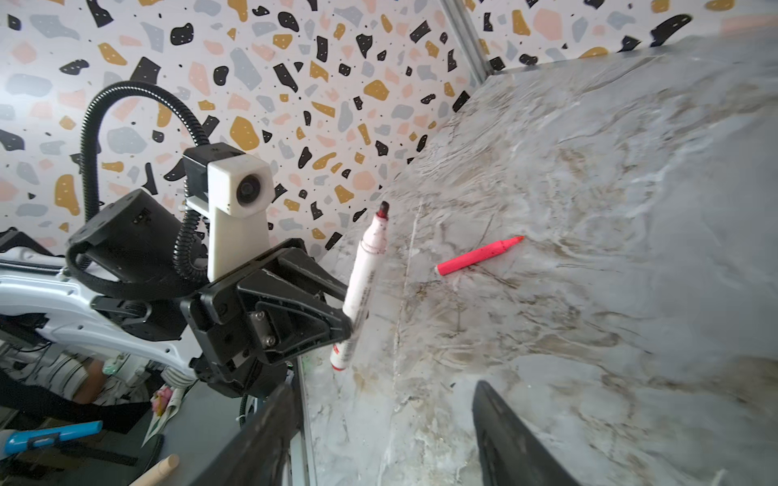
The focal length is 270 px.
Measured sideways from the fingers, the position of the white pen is 0.4 centimetres to the left.
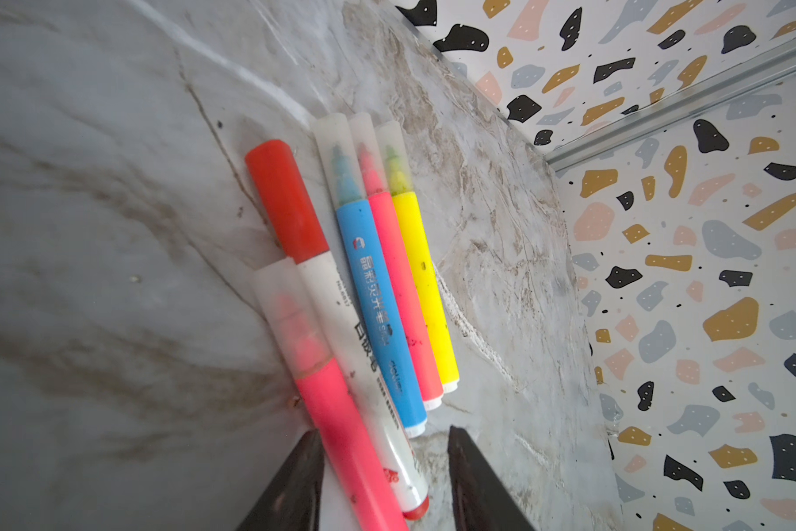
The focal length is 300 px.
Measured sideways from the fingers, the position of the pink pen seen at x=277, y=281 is 3.6 centimetres to the left.
